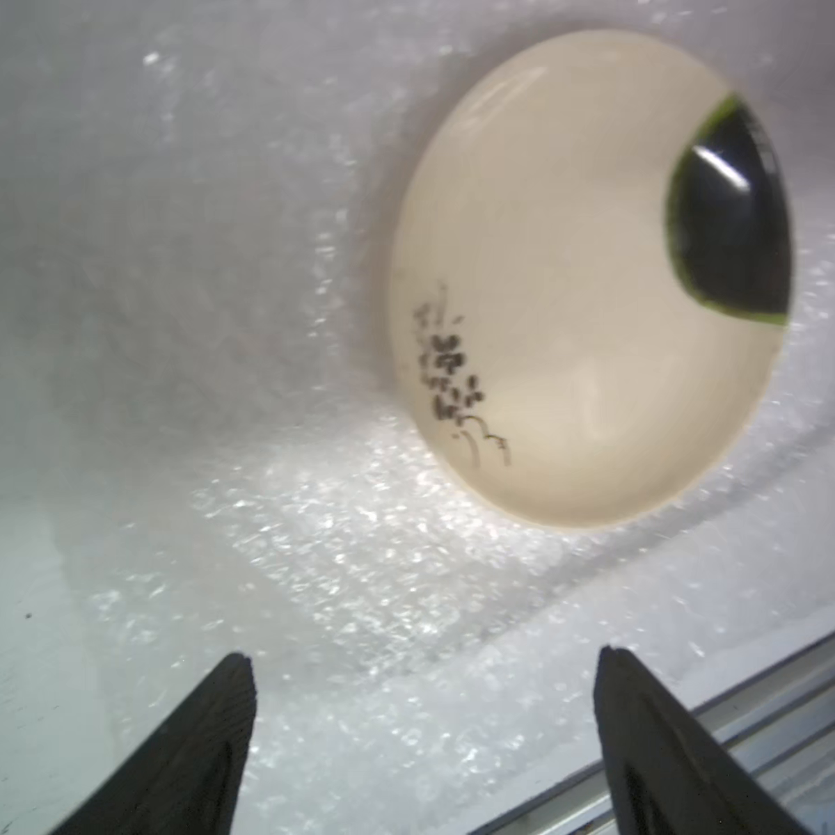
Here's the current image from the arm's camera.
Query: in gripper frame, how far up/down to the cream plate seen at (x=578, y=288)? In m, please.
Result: up by 0.048 metres
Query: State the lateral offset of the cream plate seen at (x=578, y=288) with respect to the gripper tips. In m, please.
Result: right by 0.054 metres
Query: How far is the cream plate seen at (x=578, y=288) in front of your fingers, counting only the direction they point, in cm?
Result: ~11.1 centimetres
